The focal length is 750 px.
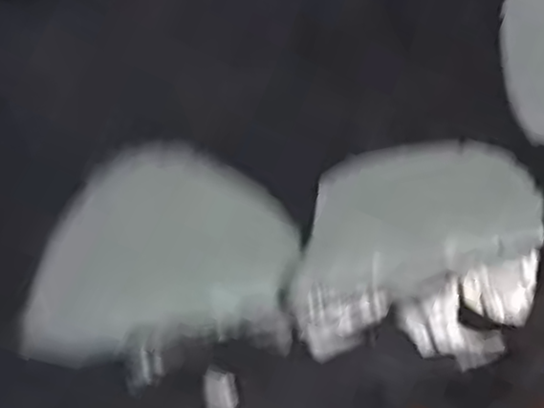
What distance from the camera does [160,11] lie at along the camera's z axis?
703 mm

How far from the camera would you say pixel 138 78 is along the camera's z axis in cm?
72.9

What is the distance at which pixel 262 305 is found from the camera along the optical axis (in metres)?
0.61

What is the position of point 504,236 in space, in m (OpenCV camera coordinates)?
(0.183, 0.027, 0.576)

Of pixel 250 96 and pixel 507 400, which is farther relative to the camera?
pixel 250 96

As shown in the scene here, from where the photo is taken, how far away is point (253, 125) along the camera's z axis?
0.71 meters

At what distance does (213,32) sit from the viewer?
2.287 ft

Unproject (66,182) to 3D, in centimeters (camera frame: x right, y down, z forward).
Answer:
(-18.1, -2.3, 74.9)

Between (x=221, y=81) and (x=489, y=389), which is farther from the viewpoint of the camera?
(x=221, y=81)

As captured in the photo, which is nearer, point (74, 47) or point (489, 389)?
point (489, 389)

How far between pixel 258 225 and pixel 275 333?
3.37 inches

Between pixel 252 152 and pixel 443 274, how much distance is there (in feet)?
0.74

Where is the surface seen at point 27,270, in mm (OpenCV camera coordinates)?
(-207, 56, 735)

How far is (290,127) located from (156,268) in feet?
0.58

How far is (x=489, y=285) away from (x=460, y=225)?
2.06 inches

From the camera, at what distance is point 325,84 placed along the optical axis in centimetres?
68.1

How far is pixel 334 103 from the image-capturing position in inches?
26.84

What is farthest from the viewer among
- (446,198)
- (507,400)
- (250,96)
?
(250,96)

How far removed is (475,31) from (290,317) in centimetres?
28.6

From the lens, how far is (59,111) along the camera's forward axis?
0.74 m

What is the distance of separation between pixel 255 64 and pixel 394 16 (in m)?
0.14

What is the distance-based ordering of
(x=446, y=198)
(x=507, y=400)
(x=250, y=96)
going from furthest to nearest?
1. (x=250, y=96)
2. (x=446, y=198)
3. (x=507, y=400)

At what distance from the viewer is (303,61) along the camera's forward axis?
2.234 ft
